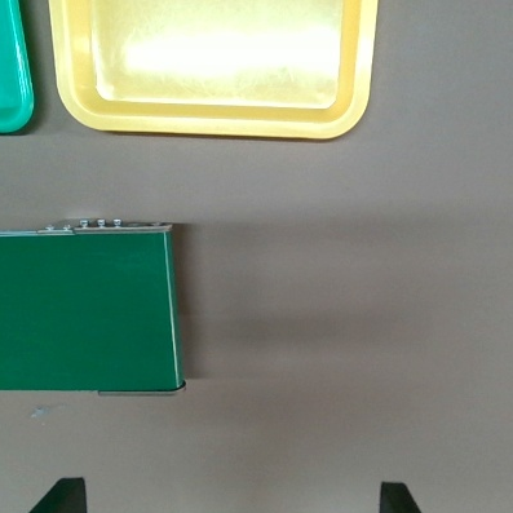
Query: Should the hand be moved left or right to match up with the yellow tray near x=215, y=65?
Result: Left.
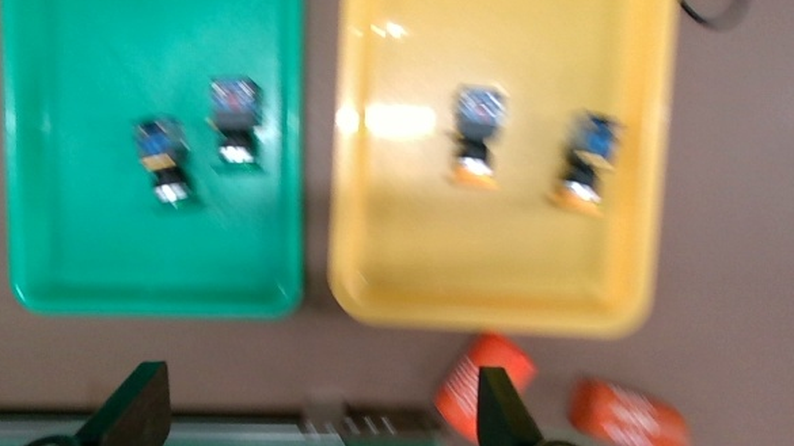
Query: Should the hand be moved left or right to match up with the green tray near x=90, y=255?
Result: Left.
